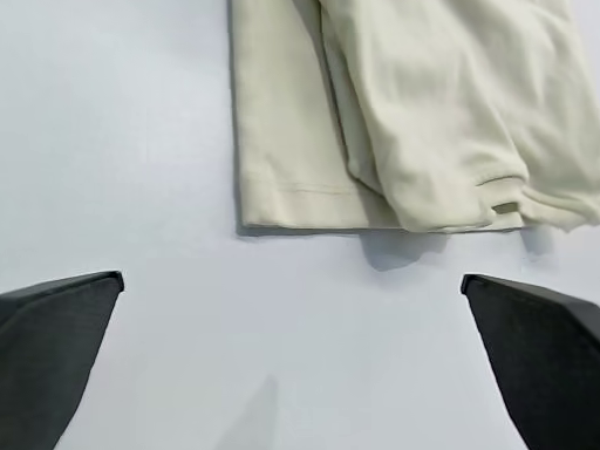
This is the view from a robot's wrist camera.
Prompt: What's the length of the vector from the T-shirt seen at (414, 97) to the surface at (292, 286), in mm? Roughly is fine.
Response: It comes to 131 millimeters.

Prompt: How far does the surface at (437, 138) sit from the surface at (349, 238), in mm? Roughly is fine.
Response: I get 83 millimeters.

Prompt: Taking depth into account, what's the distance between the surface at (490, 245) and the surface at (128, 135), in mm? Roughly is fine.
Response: Somewhere around 246 millimeters.

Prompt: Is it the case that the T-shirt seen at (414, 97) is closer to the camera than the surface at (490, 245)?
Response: Yes

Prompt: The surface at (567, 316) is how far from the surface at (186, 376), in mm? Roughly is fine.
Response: About 132 millimeters apart.

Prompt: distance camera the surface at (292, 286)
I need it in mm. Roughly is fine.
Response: Roughly 174 millimeters.

